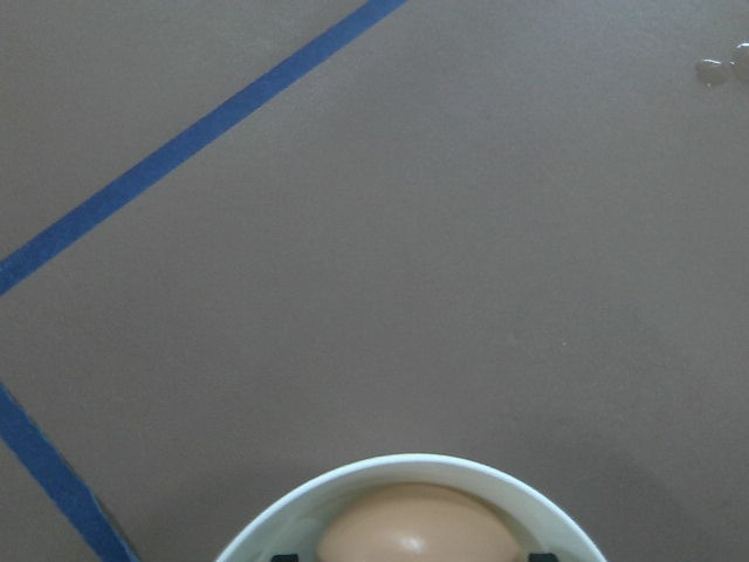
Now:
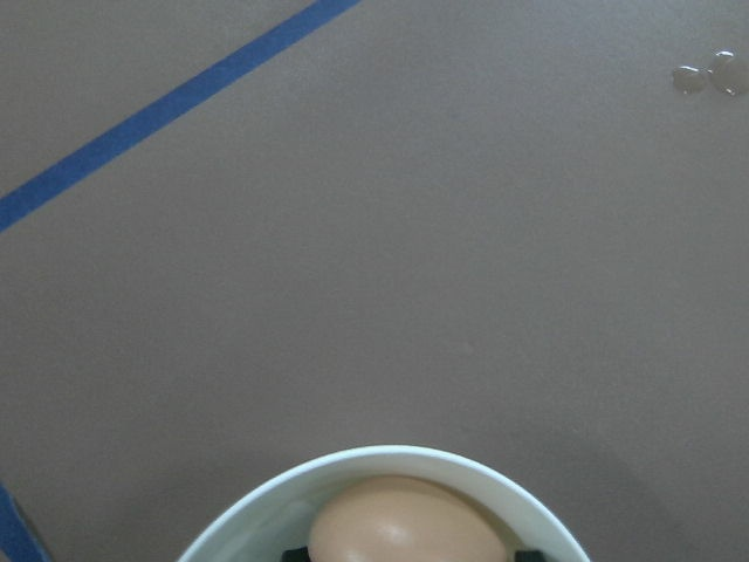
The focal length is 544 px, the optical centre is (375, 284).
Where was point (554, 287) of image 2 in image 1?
[592, 278]
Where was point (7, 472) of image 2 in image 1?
[88, 471]
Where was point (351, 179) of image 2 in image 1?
[393, 182]
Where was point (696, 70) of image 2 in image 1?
[719, 63]
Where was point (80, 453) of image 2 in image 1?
[154, 451]
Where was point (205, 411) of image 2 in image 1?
[268, 408]
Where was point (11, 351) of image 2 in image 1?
[84, 357]
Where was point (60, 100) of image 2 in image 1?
[116, 118]
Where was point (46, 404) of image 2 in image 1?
[120, 406]
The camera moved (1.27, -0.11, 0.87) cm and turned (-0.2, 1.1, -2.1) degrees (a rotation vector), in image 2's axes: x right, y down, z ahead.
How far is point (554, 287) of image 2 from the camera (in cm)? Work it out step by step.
In image 1: (592, 278)
Lens distortion: small
With the camera's turn undone = (592, 278) rotated by (0.2, -1.1, 2.1) degrees = (580, 284)
Parallax in x = 580 - 554 = 26 px
Pixels from centre = 580 - 375 = 205 px
Depth = (focal length * move right - pixels from centre * move ahead) / parallax = (544 * 1.27 - 205 * 0.87) / 26 = (690.88 - 178.35) / 26 = 512.53 / 26 = 19.7 cm
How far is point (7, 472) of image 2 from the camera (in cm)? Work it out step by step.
In image 1: (88, 471)
Lens distortion: small
With the camera's turn undone = (88, 471) rotated by (0.2, -1.1, 2.1) degrees = (68, 460)
Parallax in x = 68 - 7 = 61 px
Pixels from centre = 68 - 375 = -307 px
Depth = (focal length * move right - pixels from centre * move ahead) / parallax = (544 * 1.27 - (-307) * 0.87) / 61 = (690.88 - (-267.09)) / 61 = 957.97 / 61 = 15.7 cm
